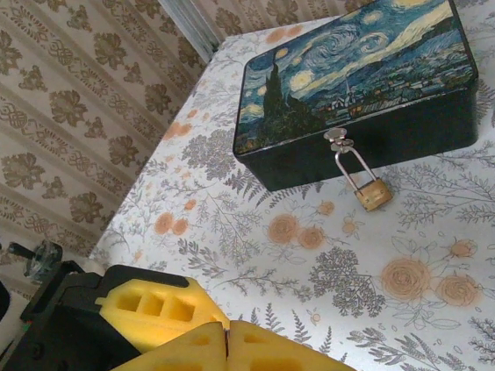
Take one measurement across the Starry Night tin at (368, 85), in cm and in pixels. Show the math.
Actual span ≈ 24.5 cm
Edge pixels: (237, 116), (474, 61)
Span in pixels = √((474 − 237)² + (116 − 61)²) = 243 px
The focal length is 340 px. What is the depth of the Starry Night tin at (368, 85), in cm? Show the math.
Distance from the camera = focal length × actual span ÷ span in pixels = 340 × 24.5 ÷ 243 = 34.3 cm
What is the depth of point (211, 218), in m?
0.50
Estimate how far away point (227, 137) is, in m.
0.57
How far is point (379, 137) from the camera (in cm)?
34.4
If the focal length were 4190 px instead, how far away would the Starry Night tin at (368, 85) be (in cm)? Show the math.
Distance from the camera = focal length × actual span ÷ span in pixels = 4190 × 24.5 ÷ 243 = 422.4 cm
